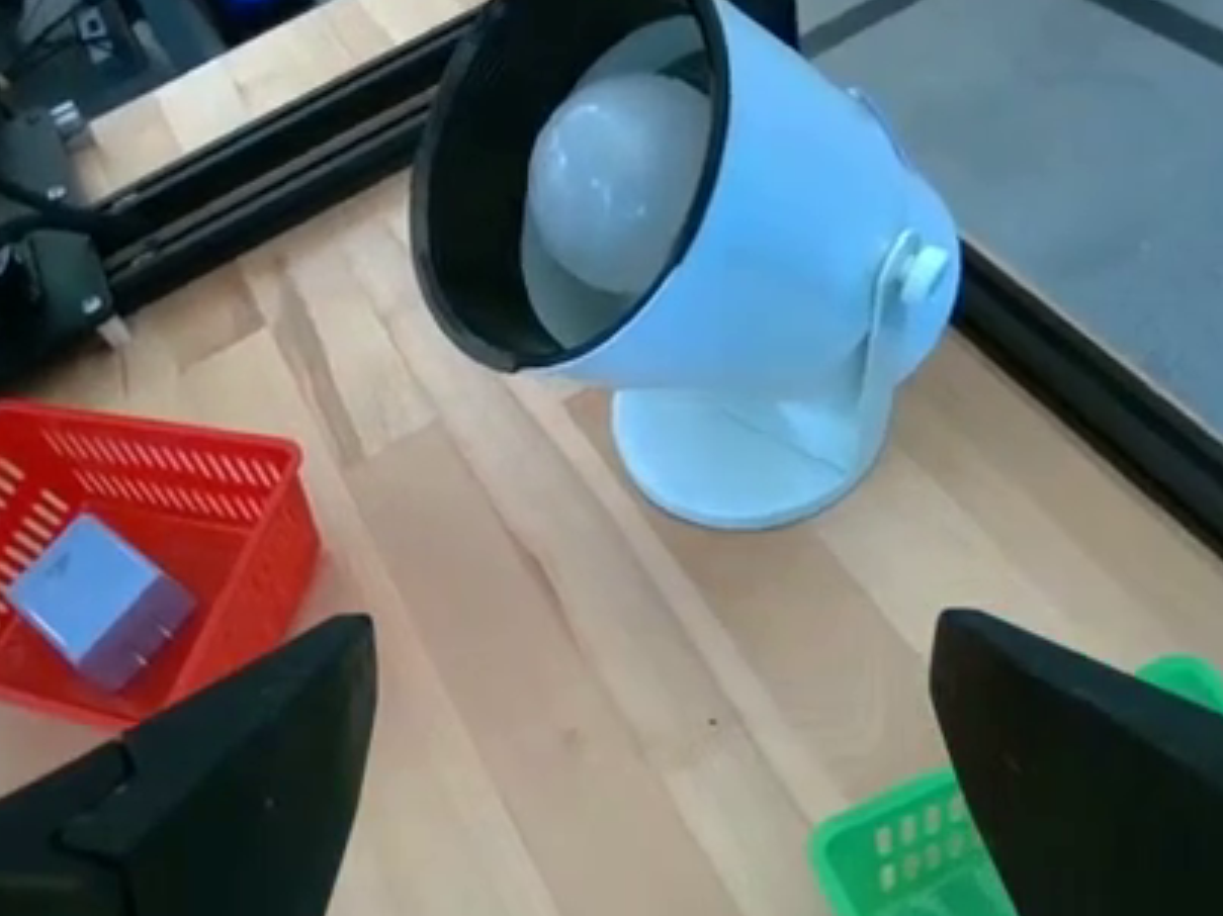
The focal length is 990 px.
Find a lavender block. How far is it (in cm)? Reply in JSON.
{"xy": [92, 605], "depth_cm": 36.8}
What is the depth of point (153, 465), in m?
0.392
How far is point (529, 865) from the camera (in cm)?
31.2
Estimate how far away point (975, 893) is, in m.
0.280
